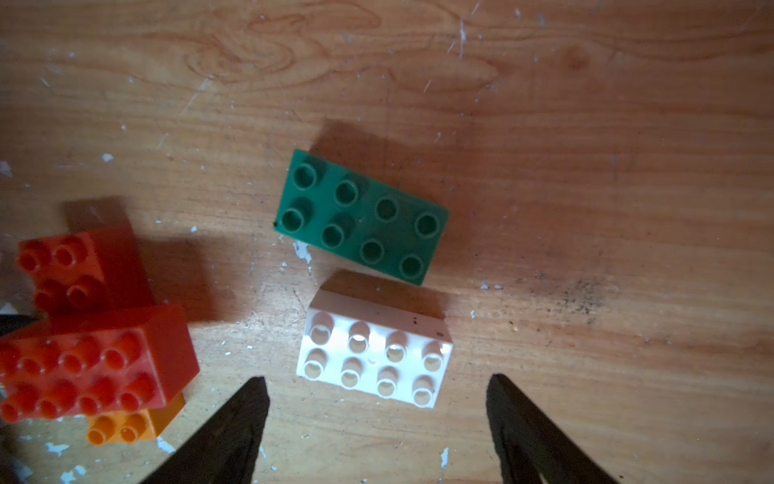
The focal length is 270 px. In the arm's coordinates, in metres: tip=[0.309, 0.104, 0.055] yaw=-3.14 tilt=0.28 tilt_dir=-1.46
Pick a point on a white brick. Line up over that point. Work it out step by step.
White brick: at (377, 356)
Going straight down, the gripper lands at: (382, 352)
Gap right in the picture ≈ -0.002 m
Gap up in the picture ≈ -0.003 m
Picture right, in the arm's axes = (cos(yaw), sin(yaw)) = (cos(-3.14), sin(-3.14)) = (-1.000, -0.002)
Picture up, in the arm's axes = (-sin(yaw), cos(yaw)) = (0.002, -1.000)
Move = gap right × picture right + gap up × picture up = -0.002 × (-1.000, -0.002) + (-0.003) × (0.002, -1.000) = (0.002, 0.003) m
Target = tip + move = (0.309, 0.104) + (0.002, 0.003) = (0.311, 0.107) m
Distance to move = √(0.002² + 0.003²) = 0.004 m
Lined up before the move (within 0.02 m)? 0.004 < 0.02, so yes
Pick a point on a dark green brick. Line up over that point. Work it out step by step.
Dark green brick: at (362, 218)
Going straight down, the gripper lands at: (382, 352)
Gap right in the picture ≈ -0.009 m
Gap up in the picture ≈ 0.054 m
Picture right, in the arm's axes = (cos(yaw), sin(yaw)) = (cos(-3.14), sin(-3.14)) = (-1.000, -0.002)
Picture up, in the arm's axes = (-sin(yaw), cos(yaw)) = (0.002, -1.000)
Move = gap right × picture right + gap up × picture up = -0.009 × (-1.000, -0.002) + 0.054 × (0.002, -1.000) = (0.009, -0.054) m
Target = tip + move = (0.309, 0.104) + (0.009, -0.054) = (0.318, 0.050) m
Distance to move = √(0.009² + (-0.054)²) = 0.055 m
Lined up before the move (within 0.02 m)? 0.055 ≥ 0.02, so no
